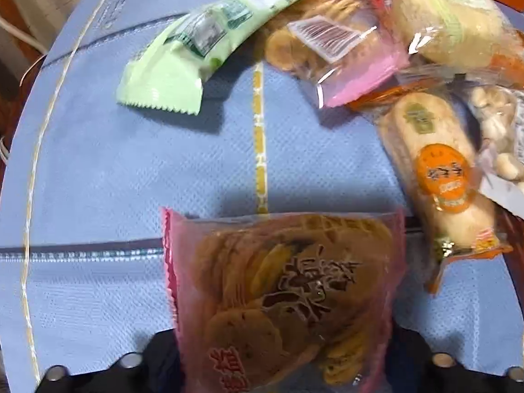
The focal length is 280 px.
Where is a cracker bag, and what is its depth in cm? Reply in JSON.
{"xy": [285, 303], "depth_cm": 8.6}
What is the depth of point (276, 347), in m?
0.09
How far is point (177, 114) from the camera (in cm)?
13.2
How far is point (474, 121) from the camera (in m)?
0.13
